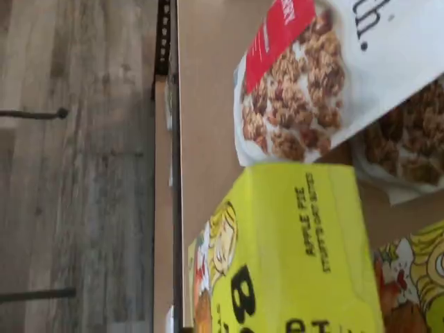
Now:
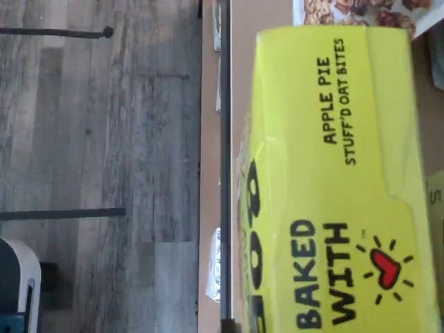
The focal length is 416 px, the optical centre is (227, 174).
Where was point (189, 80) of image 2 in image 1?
[142, 157]
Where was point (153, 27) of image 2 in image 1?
[107, 108]
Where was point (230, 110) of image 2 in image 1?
[182, 203]
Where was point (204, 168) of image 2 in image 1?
[158, 244]
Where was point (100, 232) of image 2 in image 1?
[48, 316]
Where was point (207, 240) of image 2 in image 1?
[161, 319]
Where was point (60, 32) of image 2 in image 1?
[13, 113]
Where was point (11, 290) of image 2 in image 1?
out of view
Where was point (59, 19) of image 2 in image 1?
[12, 101]
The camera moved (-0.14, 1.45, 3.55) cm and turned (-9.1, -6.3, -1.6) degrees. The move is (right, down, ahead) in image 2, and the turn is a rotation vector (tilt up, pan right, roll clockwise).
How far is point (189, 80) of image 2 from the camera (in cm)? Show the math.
Same point in image 1: (142, 157)
Lens distortion: small
Without the rotation = (142, 157) rotated by (9.1, 6.3, 1.6) degrees = (189, 89)
Disparity in y = 89 - 80 = 9 px, too small to triangulate
Estimated depth ~ 108.5 cm
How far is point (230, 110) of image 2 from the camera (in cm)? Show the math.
Same point in image 1: (182, 203)
Lens distortion: small
Without the rotation = (182, 203) rotated by (9.1, 6.3, 1.6) degrees = (228, 136)
Disparity in y = 136 - 110 = 26 px
Pixels from centre = 136 - 174 = -38 px
Depth = (focal length * move down - pixels from centre * move ahead) / disparity = (416 * 1.45 - (-38) * 3.55) / 26 = (603.2 - (-134.9)) / 26 = 738.1 / 26 = 28.4 cm
